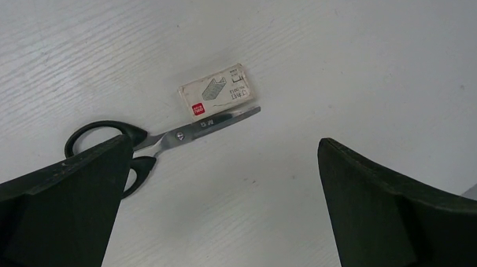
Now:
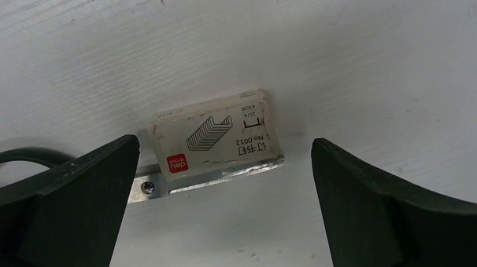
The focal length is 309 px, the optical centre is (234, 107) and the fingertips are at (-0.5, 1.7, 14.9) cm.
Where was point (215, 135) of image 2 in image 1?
[217, 89]
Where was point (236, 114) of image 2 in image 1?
[227, 75]
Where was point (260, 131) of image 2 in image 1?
[242, 83]
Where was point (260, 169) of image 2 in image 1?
[247, 115]
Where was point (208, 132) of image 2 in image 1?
[213, 87]
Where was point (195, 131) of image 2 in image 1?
[206, 88]
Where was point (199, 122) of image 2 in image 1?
[207, 82]
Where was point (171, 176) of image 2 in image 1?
[195, 117]
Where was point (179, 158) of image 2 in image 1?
[199, 105]
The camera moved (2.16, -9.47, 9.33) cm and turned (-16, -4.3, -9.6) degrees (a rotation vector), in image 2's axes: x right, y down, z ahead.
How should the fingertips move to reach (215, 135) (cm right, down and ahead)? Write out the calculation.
In image 1: (217, 89)
Lens distortion: small
Without the rotation = (217, 89) rotated by (16, 4.3, 9.6) degrees = (251, -2)
Shift in y = -2 − 135 = -137 px
Pixels from centre = -2 − 107 = -109 px
Depth = (focal length × move down − pixels from centre × move ahead) ÷ shift = (309 × (-9.47) − (-109) × 9.33) ÷ (-137) = (-2926.23 − (-1016.97)) ÷ (-137) = -1909.26 ÷ (-137) = 13.9 cm
Right of the camera = (x − centre x) × depth ÷ focal length = (215 − 234) × 13.9 ÷ 309 = -0.9 cm
Down from the camera = (y − centre y) × depth ÷ focal length = (135 − 107) × 13.9 ÷ 309 = 1.3 cm
From the fingertips = (right, down, depth) − fingertips = (-0.9, 1.3, 13.9) − (-0.5, 1.7, 14.9) = (-0.4, -0.4, -1.0) cm
Between the fingers? maybe
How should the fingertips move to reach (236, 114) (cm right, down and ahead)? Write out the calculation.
In image 1: (227, 75)
Lens distortion: small
Without the rotation = (227, 75) rotated by (16, 4.3, 9.6) degrees = (264, -16)
Shift in y = -16 − 114 = -130 px
Pixels from centre = -16 − 107 = -123 px
Depth = (focal length × move down − pixels from centre × move ahead) ÷ shift = (309 × (-9.47) − (-123) × 9.33) ÷ (-130) = (-2926.23 − (-1147.59)) ÷ (-130) = -1778.64 ÷ (-130) = 13.7 cm
Right of the camera = (x − centre x) × depth ÷ focal length = (236 − 234) × 13.7 ÷ 309 = 0.1 cm
Down from the camera = (y − centre y) × depth ÷ focal length = (114 − 107) × 13.7 ÷ 309 = 0.3 cm
From the fingertips = (right, down, depth) − fingertips = (0.1, 0.3, 13.7) − (-0.5, 1.7, 14.9) = (0.6, -1.4, -1.2) cm
Between the fingers? no
